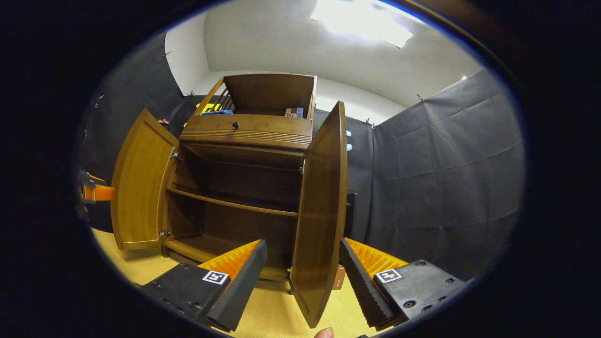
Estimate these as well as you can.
- What's the depth to the surface at x=318, y=65?
- About 185.5 cm.
- How far off is the surface at x=253, y=197 from whoever took this picture?
- About 83.4 cm.
- How much is the distance from the surface at x=361, y=239 to the surface at x=253, y=197?
- About 92.7 cm.
- Distance from the surface at x=318, y=65 to the surface at x=218, y=186?
- About 243.4 cm.
- I want to know how far the surface at x=218, y=186 is from the camera.
- About 81.9 cm.
- Which of these is closer to the viewer: the surface at x=249, y=232 or the surface at x=339, y=60?
- The surface at x=249, y=232.
- camera distance: the surface at x=361, y=239 less than the surface at x=347, y=83?
- Yes.
